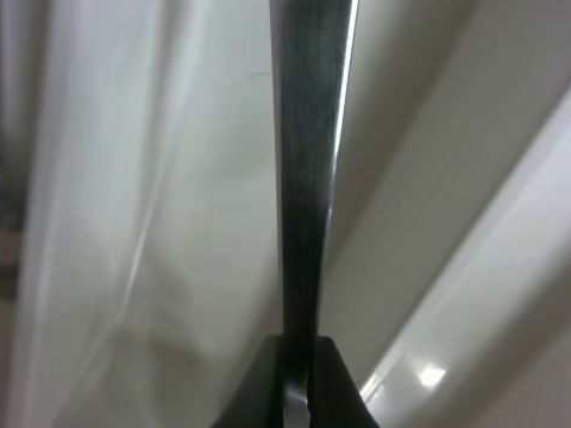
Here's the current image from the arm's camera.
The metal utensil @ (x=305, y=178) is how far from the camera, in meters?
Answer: 0.062 m
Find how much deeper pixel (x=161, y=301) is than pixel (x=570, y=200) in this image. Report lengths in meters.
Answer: 0.033 m
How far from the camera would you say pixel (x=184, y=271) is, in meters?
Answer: 0.160 m
